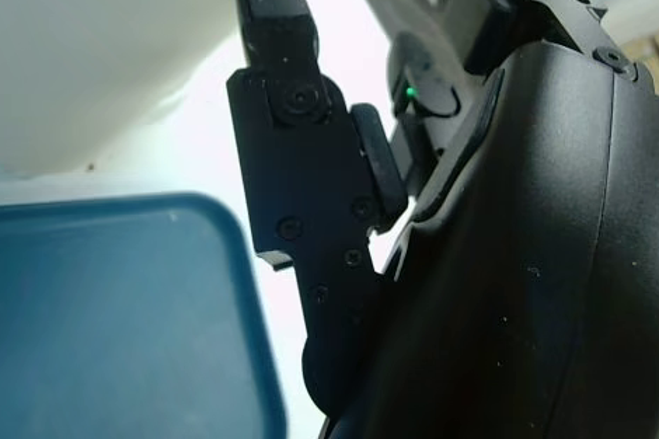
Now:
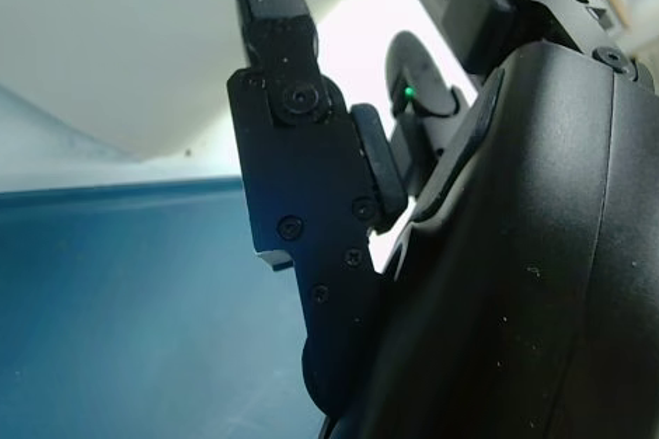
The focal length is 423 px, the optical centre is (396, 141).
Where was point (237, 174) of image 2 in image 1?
[151, 192]
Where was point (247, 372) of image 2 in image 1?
[151, 418]
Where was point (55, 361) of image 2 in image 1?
out of view
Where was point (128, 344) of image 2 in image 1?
[3, 393]
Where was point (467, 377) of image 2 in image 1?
on the gripper
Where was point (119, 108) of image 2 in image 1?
out of view
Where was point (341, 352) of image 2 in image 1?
on the gripper
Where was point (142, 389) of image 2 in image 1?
out of view
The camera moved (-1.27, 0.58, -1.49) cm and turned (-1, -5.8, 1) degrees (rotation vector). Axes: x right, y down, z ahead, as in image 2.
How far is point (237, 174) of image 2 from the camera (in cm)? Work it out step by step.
Match in image 1: (151, 192)
Lens distortion: small
With the camera's turn undone = (151, 192) rotated by (1, 5.8, -1) degrees = (206, 186)
Parallax in x = 206 − 237 = -31 px
Pixels from centre = 206 − 396 = -190 px
Depth = (focal length × move right − pixels from centre × move ahead) / parallax = (423 × (-1.27) − (-190) × (-1.49)) / (-31) = (-537.21 − 283.1) / (-31) = -820.31 / (-31) = 26.5 cm
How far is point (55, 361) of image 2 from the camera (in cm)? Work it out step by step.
Match in image 1: out of view, so can't triangulate
Depth ≈ 16.5 cm
